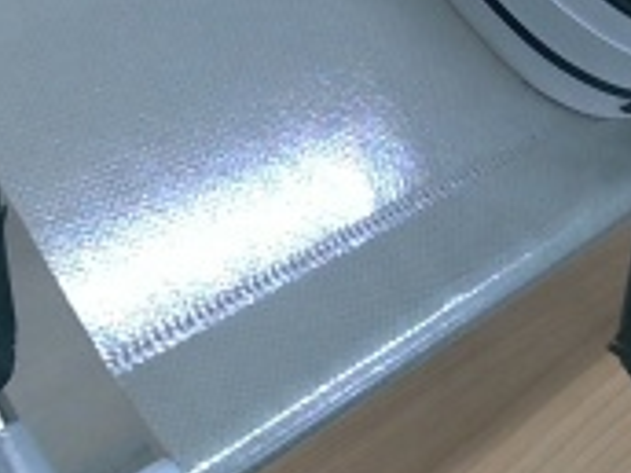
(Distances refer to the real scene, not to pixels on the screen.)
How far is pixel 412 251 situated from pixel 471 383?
23.8cm

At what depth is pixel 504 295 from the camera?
0.170 meters

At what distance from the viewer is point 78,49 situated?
0.162 meters

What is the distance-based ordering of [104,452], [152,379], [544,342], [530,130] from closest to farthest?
1. [152,379]
2. [530,130]
3. [104,452]
4. [544,342]

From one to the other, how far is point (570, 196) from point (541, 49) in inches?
1.42

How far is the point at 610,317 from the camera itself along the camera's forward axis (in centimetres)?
43.7

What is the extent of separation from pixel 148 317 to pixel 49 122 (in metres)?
0.044

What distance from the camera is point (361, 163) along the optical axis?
174 mm

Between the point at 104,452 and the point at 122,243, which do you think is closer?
the point at 122,243

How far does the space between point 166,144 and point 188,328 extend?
39mm

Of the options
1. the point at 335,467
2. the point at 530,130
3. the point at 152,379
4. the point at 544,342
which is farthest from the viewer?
the point at 544,342

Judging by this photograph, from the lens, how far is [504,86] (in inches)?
7.88

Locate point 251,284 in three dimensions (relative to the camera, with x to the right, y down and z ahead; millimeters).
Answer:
(-12, 9, 152)

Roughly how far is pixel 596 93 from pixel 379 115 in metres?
0.056

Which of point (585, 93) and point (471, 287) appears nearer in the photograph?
point (471, 287)

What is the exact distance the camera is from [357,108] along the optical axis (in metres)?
0.181

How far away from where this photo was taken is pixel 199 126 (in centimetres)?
16.4

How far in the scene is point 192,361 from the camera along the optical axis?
14.1 cm

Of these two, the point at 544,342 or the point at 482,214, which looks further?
the point at 544,342

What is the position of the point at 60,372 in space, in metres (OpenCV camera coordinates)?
(-0.105, 0.055, 0.321)

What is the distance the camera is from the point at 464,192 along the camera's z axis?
7.08 inches

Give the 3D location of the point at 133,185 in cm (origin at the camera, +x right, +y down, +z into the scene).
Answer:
(-3.5, -1.0, 15.3)

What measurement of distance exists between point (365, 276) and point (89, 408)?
0.198 metres
